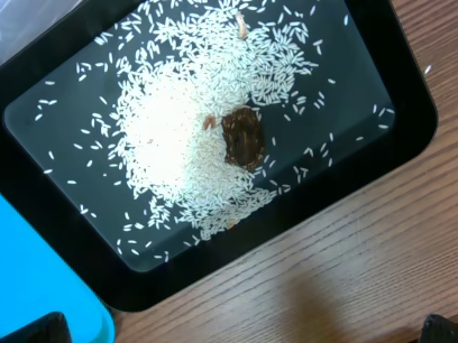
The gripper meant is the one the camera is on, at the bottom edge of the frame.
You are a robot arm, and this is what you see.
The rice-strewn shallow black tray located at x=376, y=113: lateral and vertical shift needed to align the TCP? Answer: Move 9.8 cm right and 1.8 cm up.
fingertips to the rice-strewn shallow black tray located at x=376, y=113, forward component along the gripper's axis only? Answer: 20.1 cm more.
